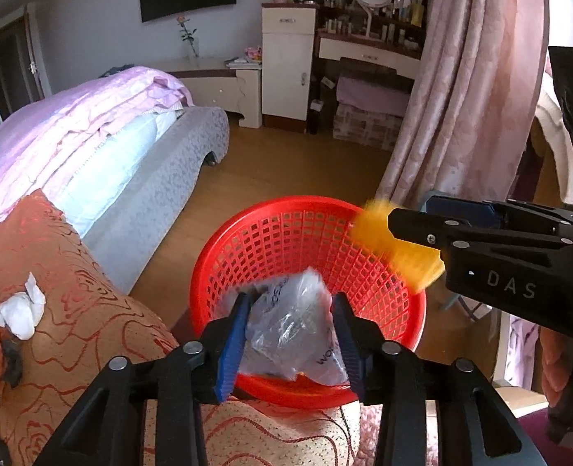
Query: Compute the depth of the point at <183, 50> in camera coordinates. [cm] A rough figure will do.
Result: About 156 cm
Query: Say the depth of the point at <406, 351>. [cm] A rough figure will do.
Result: About 7 cm
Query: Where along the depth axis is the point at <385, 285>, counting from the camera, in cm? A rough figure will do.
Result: About 26 cm
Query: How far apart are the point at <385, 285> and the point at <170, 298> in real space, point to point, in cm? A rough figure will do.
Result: About 76 cm
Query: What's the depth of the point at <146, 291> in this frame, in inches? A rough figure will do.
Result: About 31 in
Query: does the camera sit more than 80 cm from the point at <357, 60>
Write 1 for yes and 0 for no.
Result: 1
